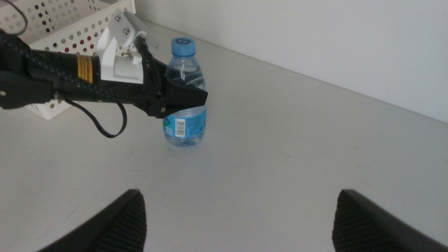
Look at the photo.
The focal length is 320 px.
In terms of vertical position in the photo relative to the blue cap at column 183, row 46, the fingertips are further down.
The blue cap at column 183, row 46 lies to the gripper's left.
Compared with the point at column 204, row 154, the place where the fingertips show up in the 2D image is lower.
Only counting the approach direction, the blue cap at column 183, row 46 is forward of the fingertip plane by 12.0 inches.
